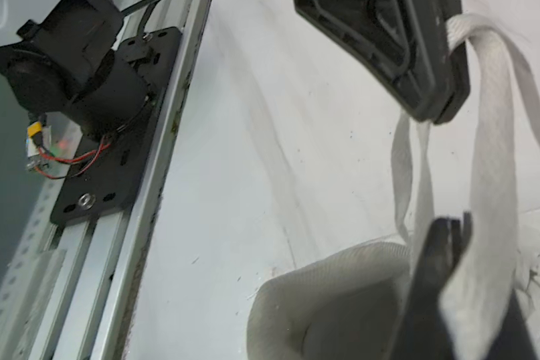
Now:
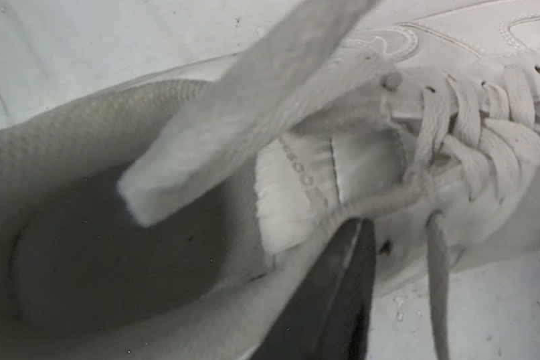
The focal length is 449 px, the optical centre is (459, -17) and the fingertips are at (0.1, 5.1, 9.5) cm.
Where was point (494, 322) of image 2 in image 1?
out of view
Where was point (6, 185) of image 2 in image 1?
[306, 298]
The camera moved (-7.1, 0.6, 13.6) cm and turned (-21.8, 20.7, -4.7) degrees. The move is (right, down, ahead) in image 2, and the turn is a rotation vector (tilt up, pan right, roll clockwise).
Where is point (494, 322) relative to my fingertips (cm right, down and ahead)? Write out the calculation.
In image 1: out of view, so can't triangulate
Depth: about 19.1 cm
Right of the camera: about 1.5 cm
Down from the camera: about 13.5 cm
From the fingertips = (right, down, depth) - fingertips = (1.5, 13.5, 19.1) - (0.1, 5.1, 9.5) = (1.4, 8.4, 9.6) cm
Between the fingers? no
